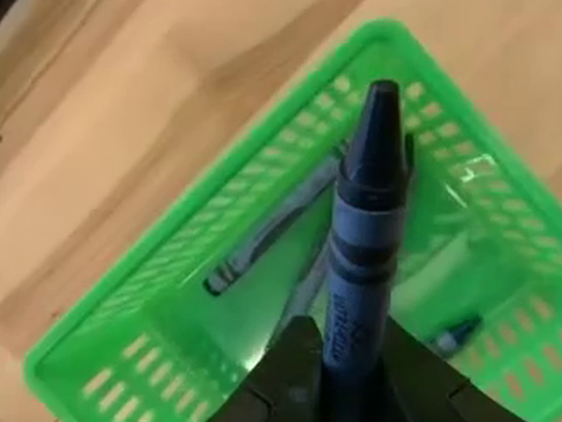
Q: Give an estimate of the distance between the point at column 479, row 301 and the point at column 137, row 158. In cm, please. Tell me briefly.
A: About 14 cm, straight-line.
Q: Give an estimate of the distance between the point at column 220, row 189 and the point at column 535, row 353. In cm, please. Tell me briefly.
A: About 11 cm, straight-line.
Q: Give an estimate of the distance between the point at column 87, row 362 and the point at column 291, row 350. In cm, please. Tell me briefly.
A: About 13 cm, straight-line.
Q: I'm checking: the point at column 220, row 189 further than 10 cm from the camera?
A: Yes
